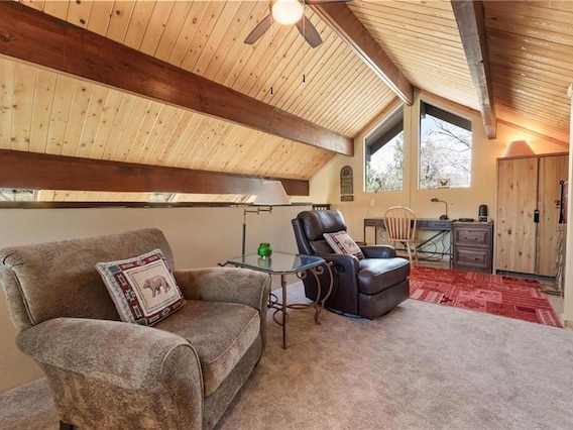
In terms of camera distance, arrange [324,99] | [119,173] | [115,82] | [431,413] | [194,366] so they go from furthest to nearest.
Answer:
[324,99]
[119,173]
[115,82]
[431,413]
[194,366]

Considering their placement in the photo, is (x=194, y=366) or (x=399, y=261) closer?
(x=194, y=366)

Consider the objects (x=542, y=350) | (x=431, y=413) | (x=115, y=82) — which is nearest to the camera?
(x=431, y=413)

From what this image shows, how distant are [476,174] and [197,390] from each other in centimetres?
505

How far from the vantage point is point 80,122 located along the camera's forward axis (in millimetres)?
2974

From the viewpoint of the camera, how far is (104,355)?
96 centimetres

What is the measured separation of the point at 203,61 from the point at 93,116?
1.27m

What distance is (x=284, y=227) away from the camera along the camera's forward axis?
3498 millimetres

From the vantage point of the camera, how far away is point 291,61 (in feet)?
11.5

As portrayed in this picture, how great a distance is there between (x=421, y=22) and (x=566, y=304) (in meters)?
2.66

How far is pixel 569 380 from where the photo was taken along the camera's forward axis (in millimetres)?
1614

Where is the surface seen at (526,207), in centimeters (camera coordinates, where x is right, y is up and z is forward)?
(310, 10, 369)

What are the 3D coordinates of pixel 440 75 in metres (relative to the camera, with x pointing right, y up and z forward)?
(1.92, 1.74, 3.56)

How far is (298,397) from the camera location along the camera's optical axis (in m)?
1.51

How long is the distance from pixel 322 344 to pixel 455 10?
2.33m

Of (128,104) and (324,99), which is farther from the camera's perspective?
(324,99)

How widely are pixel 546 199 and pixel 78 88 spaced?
5.33 metres

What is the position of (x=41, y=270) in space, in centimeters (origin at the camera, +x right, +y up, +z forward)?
(-103, -23, 122)

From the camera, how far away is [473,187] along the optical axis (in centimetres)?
460

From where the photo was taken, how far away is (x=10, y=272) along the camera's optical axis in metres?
1.16

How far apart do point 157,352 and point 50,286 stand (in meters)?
0.67

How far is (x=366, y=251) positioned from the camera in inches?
120

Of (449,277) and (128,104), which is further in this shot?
(449,277)
